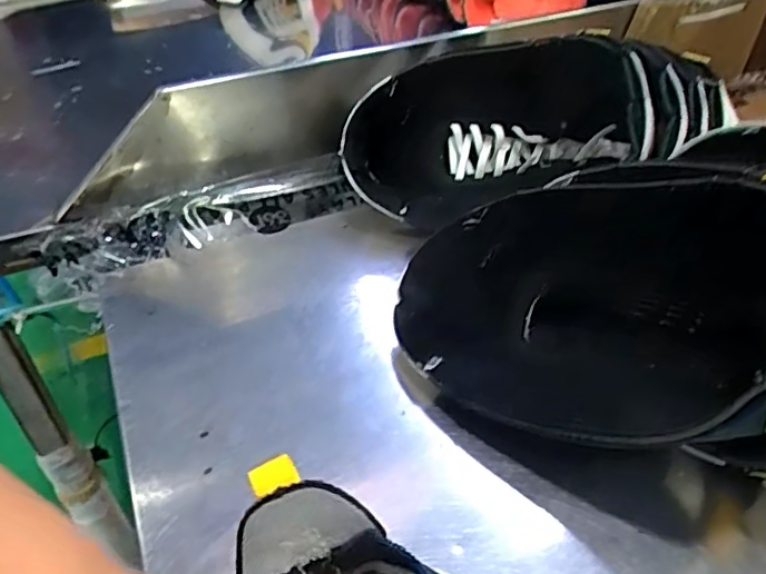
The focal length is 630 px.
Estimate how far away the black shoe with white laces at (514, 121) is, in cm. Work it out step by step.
Edges: (347, 180), (709, 68)
Physical size: about 29.3 cm
Apparent size = sqrt((709 - 347)^2 + (180 - 68)^2) = 379 px
Depth = focal length * physical size / apparent size = 630 * 29.3 / 379 = 48.7 cm
